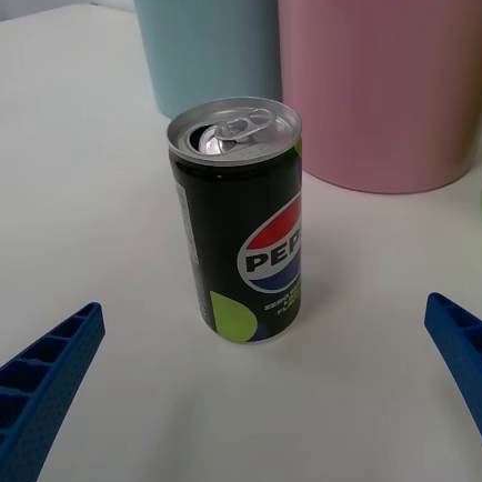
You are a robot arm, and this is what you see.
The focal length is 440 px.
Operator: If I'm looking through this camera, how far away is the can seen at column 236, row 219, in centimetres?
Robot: 15.8 centimetres or so.
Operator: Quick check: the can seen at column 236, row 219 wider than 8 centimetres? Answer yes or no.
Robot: no
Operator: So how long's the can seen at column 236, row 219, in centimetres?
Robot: Around 10.9 centimetres long.
